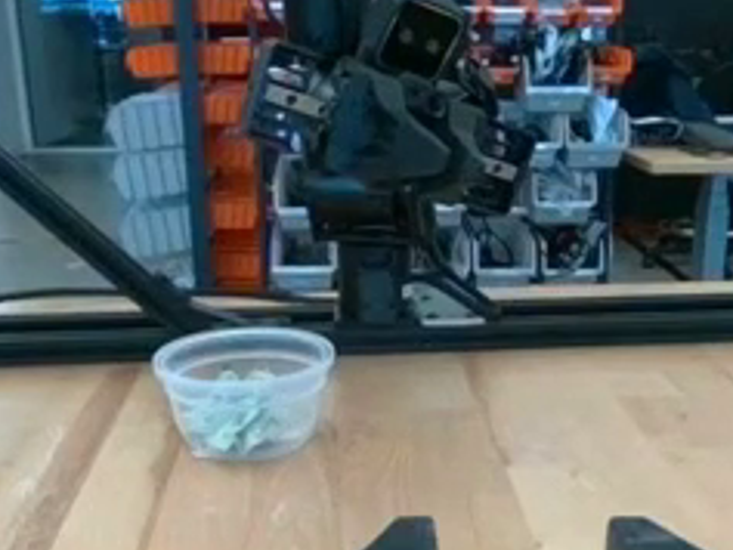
Question: Is the spot at pixel (598, 397) nearer to the camera than the spot at pixel (47, 505), or the other way round?
Answer: The spot at pixel (47, 505).

Question: How far does the camera sit from the spot at pixel (298, 149)?
Answer: Roughly 57.9 cm.

Question: Work out how far the spot at pixel (539, 248) is from the camera's viewpoint.
Answer: Roughly 239.0 cm.

